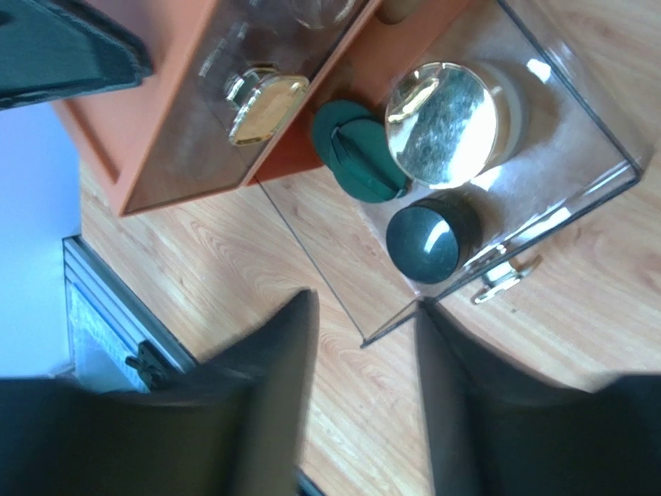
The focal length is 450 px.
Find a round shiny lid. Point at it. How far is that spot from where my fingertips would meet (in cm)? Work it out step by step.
Where the fingertips would meet: at (362, 302), depth: about 14.9 cm
Round shiny lid: at (441, 109), depth: about 20.0 cm
Ahead = object depth - fingertip depth = 20.0 - 14.9 = 5.1 cm
Right of the fingertips: about 3.5 cm
Down from the fingertips: about -8.0 cm
Distance = sqrt(ahead^2 + right^2 + down^2) = sqrt(5.1^2 + 3.5^2 + (-8.0)^2) = 10.1 cm
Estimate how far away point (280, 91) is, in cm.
17.7
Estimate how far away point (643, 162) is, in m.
0.20
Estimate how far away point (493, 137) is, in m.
0.19
